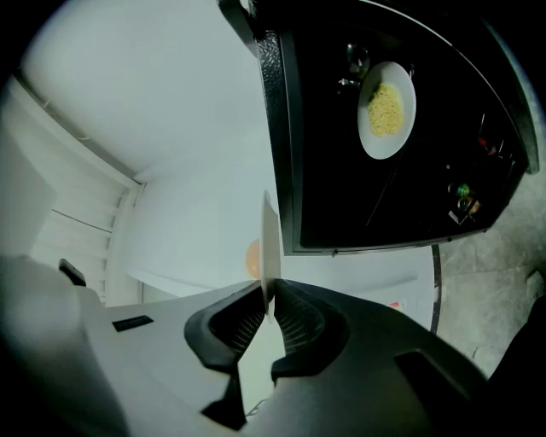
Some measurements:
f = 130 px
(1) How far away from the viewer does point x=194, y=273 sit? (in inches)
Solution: 27.7
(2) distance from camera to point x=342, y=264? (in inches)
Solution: 23.2
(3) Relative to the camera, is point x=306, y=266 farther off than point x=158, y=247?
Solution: no
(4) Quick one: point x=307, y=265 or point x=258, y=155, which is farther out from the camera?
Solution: point x=258, y=155
